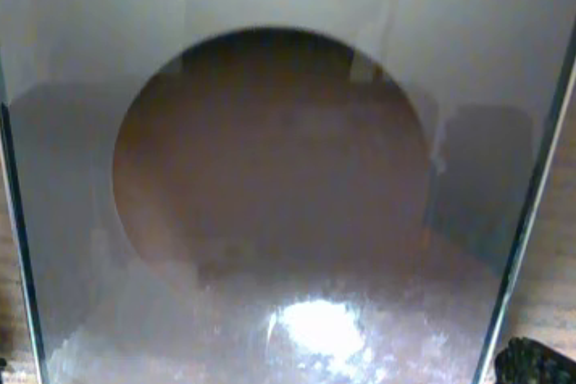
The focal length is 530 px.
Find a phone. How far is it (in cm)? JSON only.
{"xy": [281, 60], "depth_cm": 7.7}
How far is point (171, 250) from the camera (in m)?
0.089
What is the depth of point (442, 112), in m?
0.080
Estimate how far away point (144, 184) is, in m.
0.084
